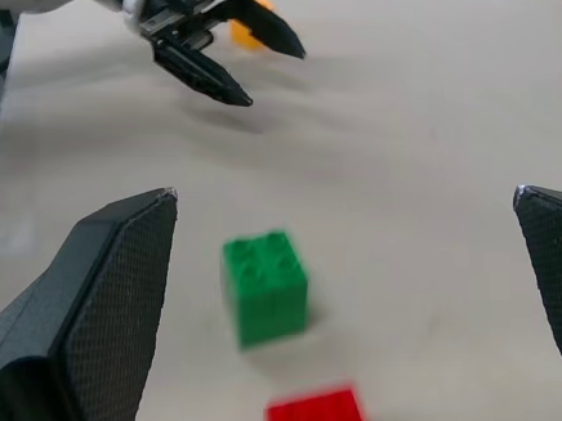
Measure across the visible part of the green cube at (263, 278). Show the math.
Real size: about 4.3 cm
Edge pixels: (252, 237), (280, 336)
Size in the image = sqrt((280 - 252)^2 + (336 - 237)^2) = 103 px
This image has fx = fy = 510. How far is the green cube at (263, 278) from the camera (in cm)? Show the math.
Distance = focal length * real size / size in the image = 510 * 4.3 / 103 = 21.3 cm
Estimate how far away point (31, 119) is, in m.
0.358
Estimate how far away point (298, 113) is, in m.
0.379
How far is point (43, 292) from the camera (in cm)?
6.3
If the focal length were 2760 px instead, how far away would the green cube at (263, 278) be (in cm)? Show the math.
Distance = focal length * real size / size in the image = 2760 * 4.3 / 103 = 115.2 cm
